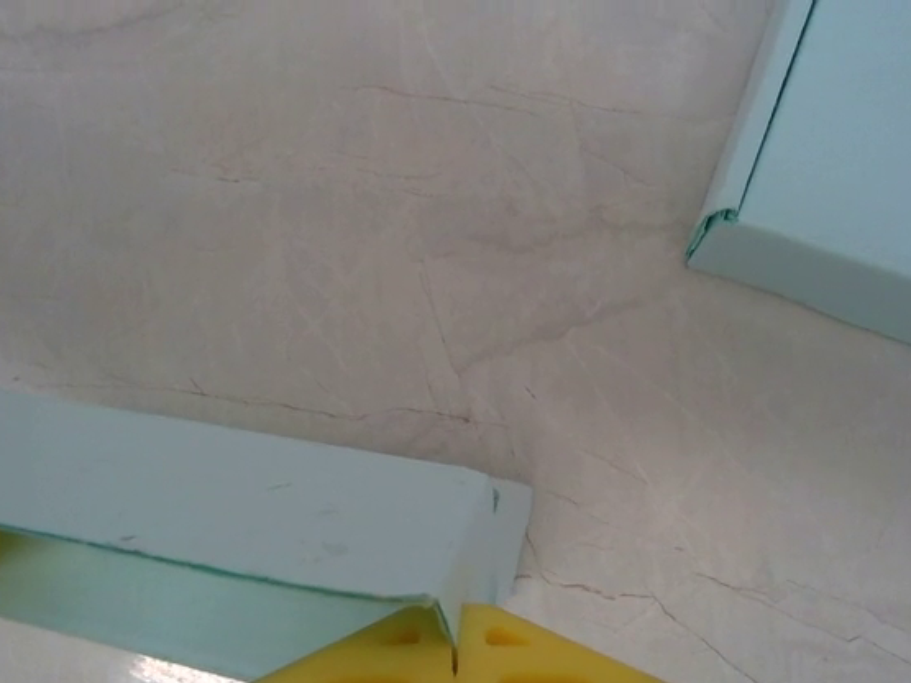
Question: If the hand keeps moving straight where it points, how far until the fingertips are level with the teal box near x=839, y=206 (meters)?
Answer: Around 0.109 meters.

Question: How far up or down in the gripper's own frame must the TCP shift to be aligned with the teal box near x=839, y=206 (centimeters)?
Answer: Up 4.3 centimeters.

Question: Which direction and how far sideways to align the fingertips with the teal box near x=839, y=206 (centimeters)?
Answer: Right 10.4 centimeters.

